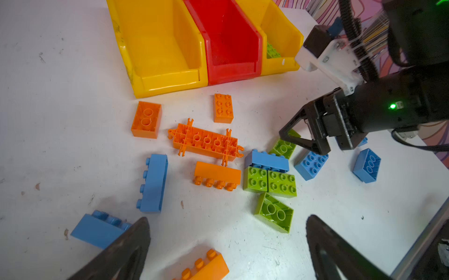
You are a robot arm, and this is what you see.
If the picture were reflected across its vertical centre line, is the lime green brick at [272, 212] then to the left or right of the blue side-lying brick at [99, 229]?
left
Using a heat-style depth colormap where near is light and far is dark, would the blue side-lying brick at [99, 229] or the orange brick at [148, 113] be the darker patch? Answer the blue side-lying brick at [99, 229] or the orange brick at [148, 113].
the orange brick
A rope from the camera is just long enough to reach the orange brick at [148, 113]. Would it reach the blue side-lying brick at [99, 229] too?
yes
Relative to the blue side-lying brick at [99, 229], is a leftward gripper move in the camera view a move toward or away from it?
toward
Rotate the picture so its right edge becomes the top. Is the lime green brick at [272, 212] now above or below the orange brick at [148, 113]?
above
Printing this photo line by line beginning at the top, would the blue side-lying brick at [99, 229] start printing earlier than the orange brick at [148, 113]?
no
